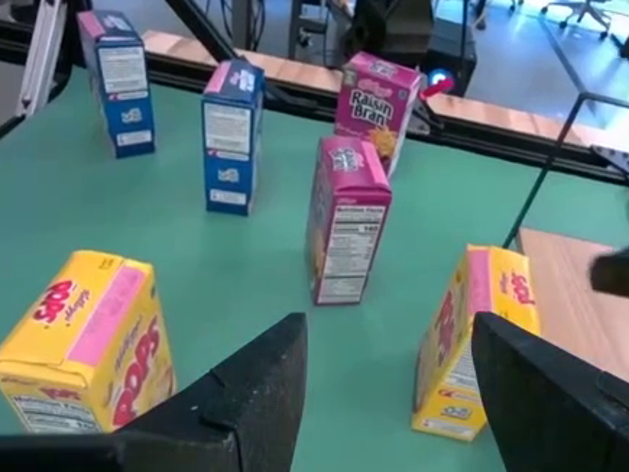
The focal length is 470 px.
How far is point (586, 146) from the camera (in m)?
0.666
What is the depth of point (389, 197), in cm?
32.8
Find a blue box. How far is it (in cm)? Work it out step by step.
Pixel: (110, 41)
Opposite edges: (91, 86), (147, 77)
Size in pixels = √((147 − 91)² + (86 − 77)²) = 57 px
Physical size ≈ 5.5 cm
Distance = focal length × physical size / size in pixels = 470 × 5.5 / 57 = 45.4 cm
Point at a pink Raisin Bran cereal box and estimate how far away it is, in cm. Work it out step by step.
Pixel: (381, 84)
Opposite edges: (339, 103), (407, 124)
Size in pixels = √((407 − 339)² + (124 − 103)²) = 71 px
Physical size ≈ 7.6 cm
Distance = focal length × physical size / size in pixels = 470 × 7.6 / 71 = 50.3 cm
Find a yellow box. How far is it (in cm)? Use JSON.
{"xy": [78, 368], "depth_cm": 19.1}
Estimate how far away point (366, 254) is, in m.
0.361
